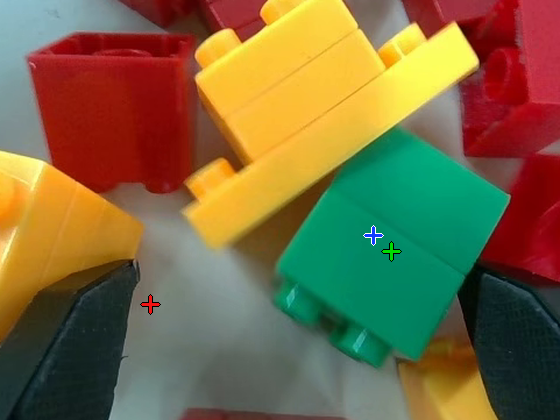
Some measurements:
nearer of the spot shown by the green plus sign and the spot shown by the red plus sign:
the spot shown by the green plus sign
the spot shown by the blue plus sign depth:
90 millimeters
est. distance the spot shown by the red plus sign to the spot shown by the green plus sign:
59 millimeters
